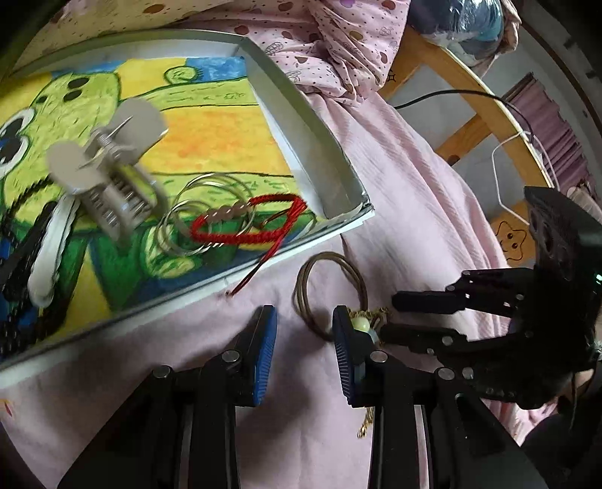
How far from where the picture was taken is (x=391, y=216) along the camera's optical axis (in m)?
0.199

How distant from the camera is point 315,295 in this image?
0.131 m

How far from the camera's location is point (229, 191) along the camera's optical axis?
0.126 meters

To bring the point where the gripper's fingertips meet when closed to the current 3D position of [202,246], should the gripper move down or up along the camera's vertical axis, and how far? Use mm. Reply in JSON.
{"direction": "up", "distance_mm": 38}

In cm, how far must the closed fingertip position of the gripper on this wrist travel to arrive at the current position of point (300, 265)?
2.8

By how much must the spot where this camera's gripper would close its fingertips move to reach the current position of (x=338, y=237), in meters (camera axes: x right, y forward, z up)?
(0.026, 0.030, 0.046)

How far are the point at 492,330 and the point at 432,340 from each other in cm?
19.4

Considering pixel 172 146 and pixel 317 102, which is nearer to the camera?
pixel 172 146

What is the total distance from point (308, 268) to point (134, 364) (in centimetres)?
10.6

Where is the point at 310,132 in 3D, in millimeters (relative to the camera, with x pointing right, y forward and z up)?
(7, 161, 93)

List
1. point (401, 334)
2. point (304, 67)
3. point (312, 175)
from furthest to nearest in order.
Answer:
point (304, 67), point (312, 175), point (401, 334)

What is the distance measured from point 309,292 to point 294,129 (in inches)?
5.04

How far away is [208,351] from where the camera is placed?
0.291 feet

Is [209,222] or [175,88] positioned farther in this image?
[175,88]

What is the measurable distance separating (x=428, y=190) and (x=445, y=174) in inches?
4.89

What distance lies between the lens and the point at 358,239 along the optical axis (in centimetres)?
16.7

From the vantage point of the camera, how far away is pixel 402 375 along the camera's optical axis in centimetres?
6.5

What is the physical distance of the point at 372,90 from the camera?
0.270 metres

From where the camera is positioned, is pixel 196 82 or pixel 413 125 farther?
pixel 413 125

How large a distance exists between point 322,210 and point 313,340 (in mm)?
88

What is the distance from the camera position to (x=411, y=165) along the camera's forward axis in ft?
0.882

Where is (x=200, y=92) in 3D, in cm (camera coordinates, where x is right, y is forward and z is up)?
(-8.5, 14.5, 13.5)

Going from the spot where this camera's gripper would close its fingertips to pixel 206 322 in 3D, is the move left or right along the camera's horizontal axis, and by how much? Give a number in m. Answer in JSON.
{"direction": "left", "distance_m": 0.043}

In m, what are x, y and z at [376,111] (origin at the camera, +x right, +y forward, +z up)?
(0.118, 0.305, 0.227)

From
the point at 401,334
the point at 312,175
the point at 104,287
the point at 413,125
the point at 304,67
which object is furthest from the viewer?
the point at 413,125

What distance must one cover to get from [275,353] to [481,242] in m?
0.364

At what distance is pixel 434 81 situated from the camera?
0.288m
